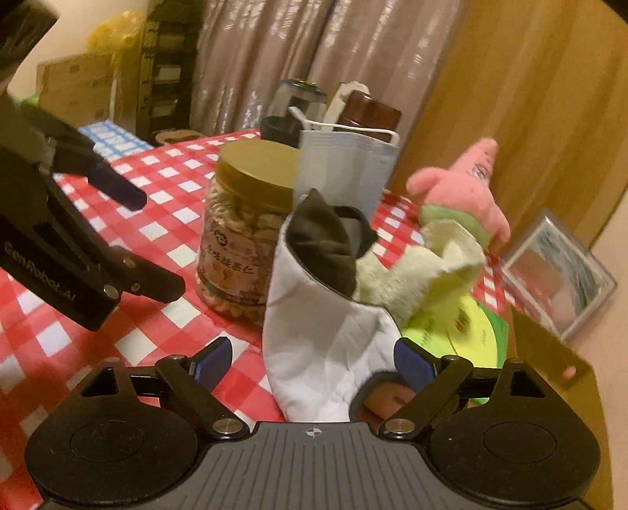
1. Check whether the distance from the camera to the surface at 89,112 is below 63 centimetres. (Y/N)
N
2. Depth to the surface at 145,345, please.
The range from the camera to the surface at 145,345 is 20.4 centimetres.
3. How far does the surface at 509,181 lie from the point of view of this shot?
The surface at 509,181 lies at roughly 51.9 centimetres from the camera.
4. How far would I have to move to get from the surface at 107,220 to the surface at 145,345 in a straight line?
distance from the surface at 107,220 to the surface at 145,345 is roughly 18.4 centimetres
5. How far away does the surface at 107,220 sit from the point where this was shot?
From the lens, the surface at 107,220 is about 28.5 centimetres away.
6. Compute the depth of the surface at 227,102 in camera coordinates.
The surface at 227,102 has a depth from the camera of 168.0 centimetres.
